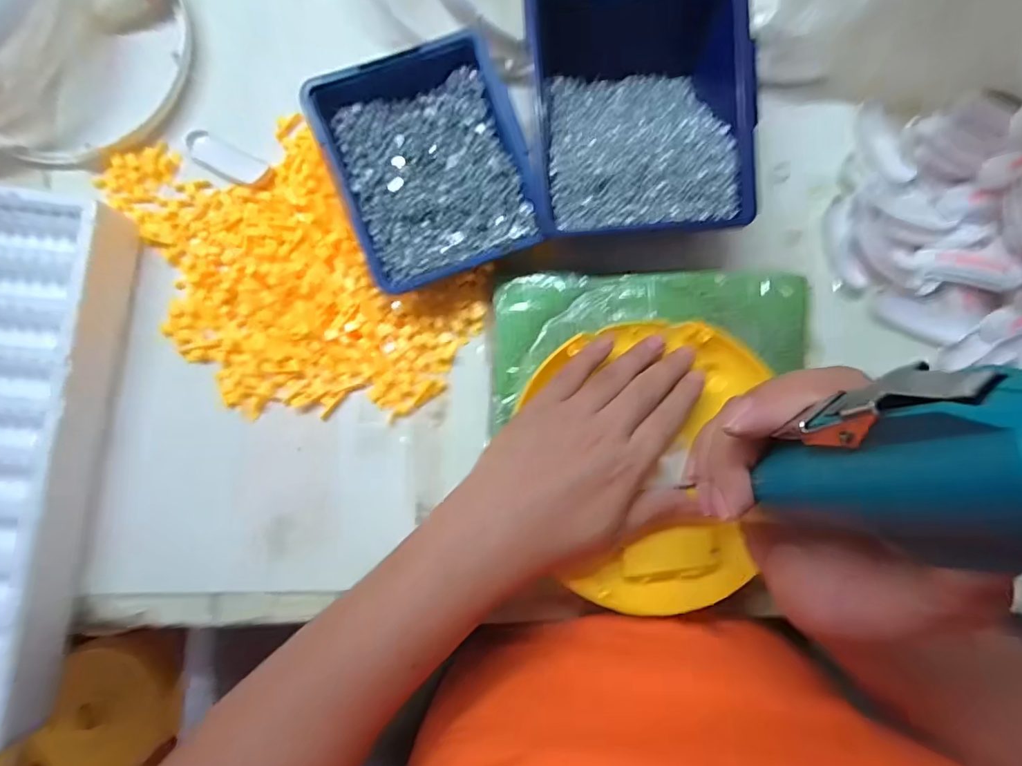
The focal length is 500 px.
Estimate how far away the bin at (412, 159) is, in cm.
33.6
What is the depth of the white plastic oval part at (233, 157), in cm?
35.8
